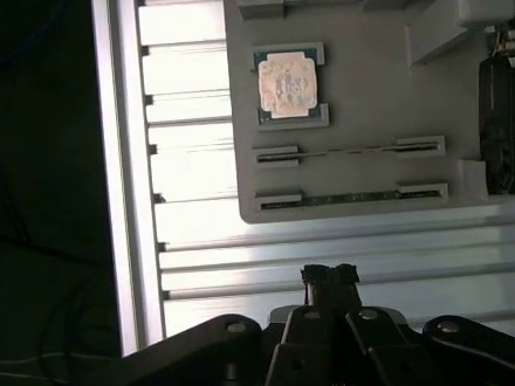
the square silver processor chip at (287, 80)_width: 4.3 cm
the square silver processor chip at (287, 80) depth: 34.9 cm
